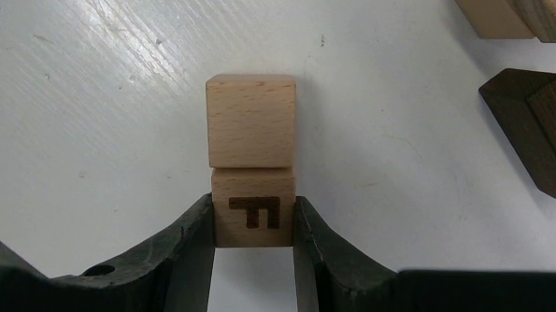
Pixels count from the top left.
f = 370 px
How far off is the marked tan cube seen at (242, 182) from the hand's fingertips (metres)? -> 0.023 meters
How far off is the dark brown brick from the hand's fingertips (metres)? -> 0.108 meters
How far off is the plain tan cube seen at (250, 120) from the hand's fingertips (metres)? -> 0.042 meters
